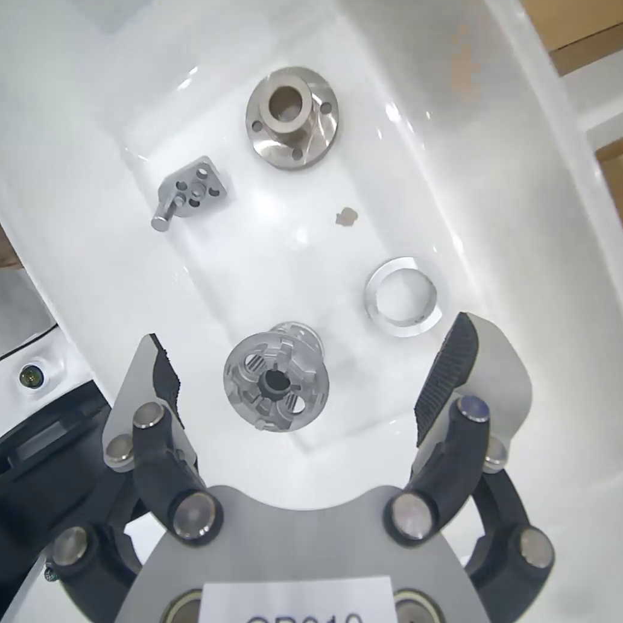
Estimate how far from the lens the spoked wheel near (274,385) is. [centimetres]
roughly 15.9 cm

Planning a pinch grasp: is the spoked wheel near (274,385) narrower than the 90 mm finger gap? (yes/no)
yes

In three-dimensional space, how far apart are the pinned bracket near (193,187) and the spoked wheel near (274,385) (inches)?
roughly 5.3 in

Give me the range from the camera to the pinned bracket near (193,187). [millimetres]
roughly 185 mm

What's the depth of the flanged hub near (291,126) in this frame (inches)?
roughly 6.5 in

